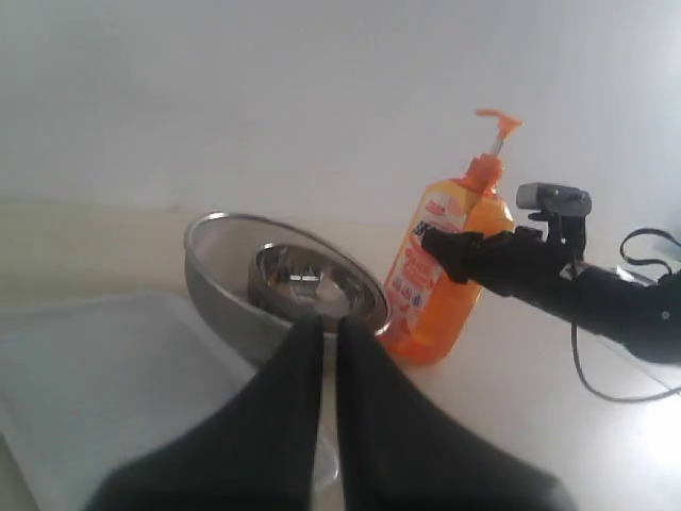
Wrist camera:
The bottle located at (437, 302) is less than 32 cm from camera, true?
No.
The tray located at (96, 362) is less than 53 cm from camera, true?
Yes.
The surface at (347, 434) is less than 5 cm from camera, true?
No.
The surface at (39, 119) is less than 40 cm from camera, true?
No.
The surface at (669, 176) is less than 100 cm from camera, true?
No.
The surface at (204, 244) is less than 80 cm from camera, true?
Yes.
